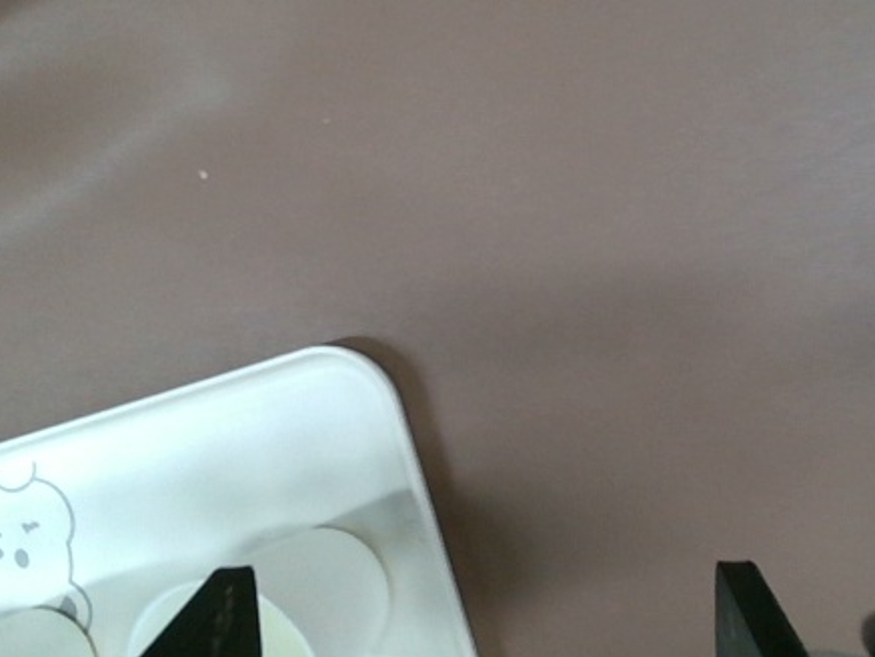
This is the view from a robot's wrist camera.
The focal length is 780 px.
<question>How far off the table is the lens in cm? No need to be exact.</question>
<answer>approx. 31 cm</answer>
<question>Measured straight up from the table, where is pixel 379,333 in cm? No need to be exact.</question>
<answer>approx. 0 cm</answer>
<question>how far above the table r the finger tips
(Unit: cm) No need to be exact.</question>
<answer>approx. 15 cm</answer>
